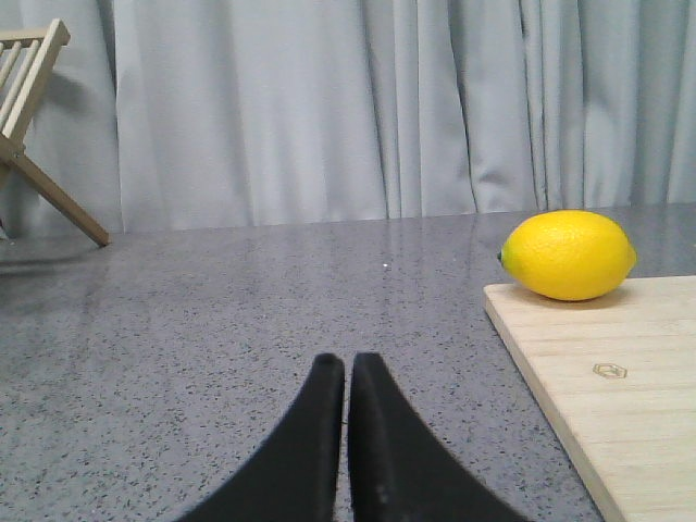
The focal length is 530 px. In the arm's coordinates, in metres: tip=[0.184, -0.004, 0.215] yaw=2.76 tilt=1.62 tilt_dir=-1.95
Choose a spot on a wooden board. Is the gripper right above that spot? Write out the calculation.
Wooden board: pixel (624, 429)
Going straight down, the gripper lands: below the image
Gap right in the image ≈ 0.127 m
Gap up in the image ≈ 0.110 m
Image right, in the arm's axes = (cos(yaw), sin(yaw)) = (cos(2.76), sin(2.76)) = (-0.928, 0.372)
Image up, in the arm's axes = (-sin(yaw), cos(yaw)) = (-0.372, -0.928)
Move = gap right · image right + gap up · image up = 0.127 · (-0.928, 0.372) + 0.110 · (-0.372, -0.928) = (-0.159, -0.055) m
Goal = tip + move = (0.184, -0.004) + (-0.159, -0.055) = (0.025, -0.059) m
Length of the move = √((-0.159)² + (-0.055)²) = 0.168 m
Lined up (within 0.02 m)? 0.168 ≥ 0.02, so no
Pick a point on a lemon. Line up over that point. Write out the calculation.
Lemon: pixel (567, 255)
Going straight down, the gripper lands: below the image
Gap right in the image ≈ 0.150 m
Gap up in the image ≈ 0.242 m
Image right, in the arm's axes = (cos(yaw), sin(yaw)) = (cos(2.76), sin(2.76)) = (-0.928, 0.372)
Image up, in the arm's axes = (-sin(yaw), cos(yaw)) = (-0.372, -0.928)
Move = gap right · image right + gap up · image up = 0.150 · (-0.928, 0.372) + 0.242 · (-0.372, -0.928) = (-0.229, -0.169) m
Goal = tip + move = (0.184, -0.004) + (-0.229, -0.169) = (-0.045, -0.173) m
Length of the move = √((-0.229)² + (-0.169)²) = 0.285 m
Already lined up (within 0.02 m)? 0.285 ≥ 0.02, so no
